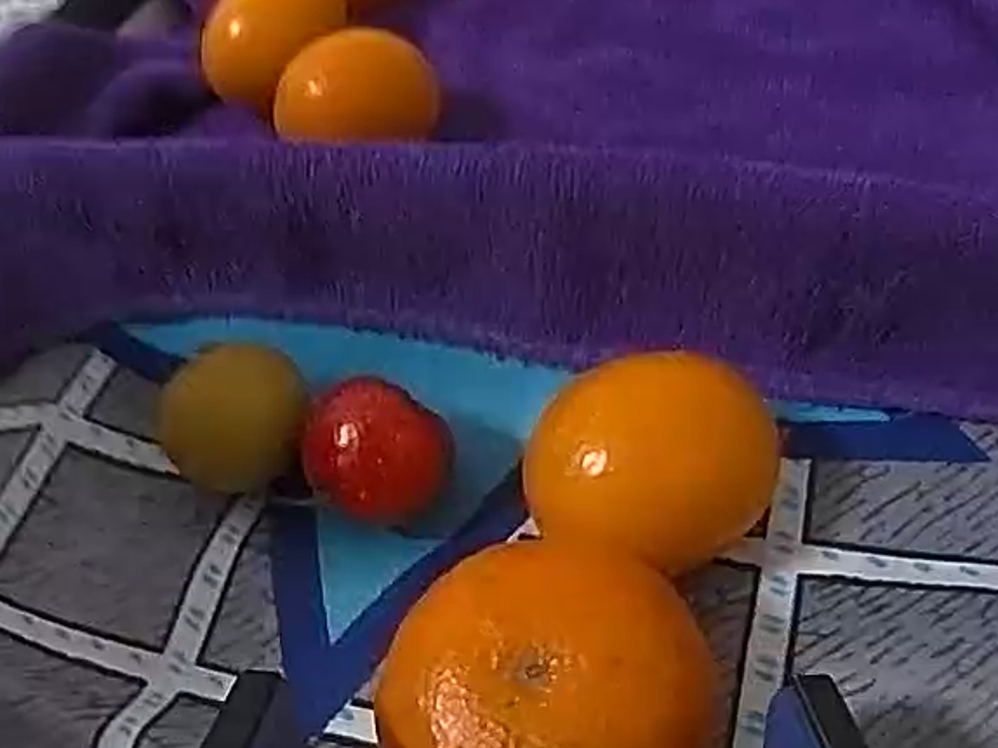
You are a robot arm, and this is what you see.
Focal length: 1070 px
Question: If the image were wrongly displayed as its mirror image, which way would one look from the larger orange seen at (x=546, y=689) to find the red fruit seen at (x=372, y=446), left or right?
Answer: right

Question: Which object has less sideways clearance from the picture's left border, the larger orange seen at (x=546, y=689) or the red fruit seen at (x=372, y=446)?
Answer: the red fruit

